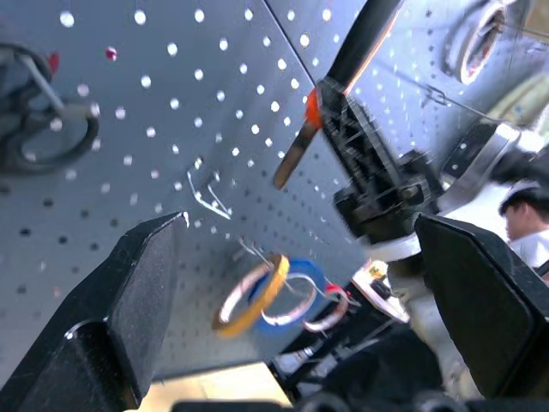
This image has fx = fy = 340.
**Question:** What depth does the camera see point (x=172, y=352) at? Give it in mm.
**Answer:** 438 millimeters.

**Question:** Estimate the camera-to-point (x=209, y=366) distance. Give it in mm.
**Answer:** 546 millimeters.

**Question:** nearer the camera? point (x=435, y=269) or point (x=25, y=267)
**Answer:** Point (x=435, y=269).

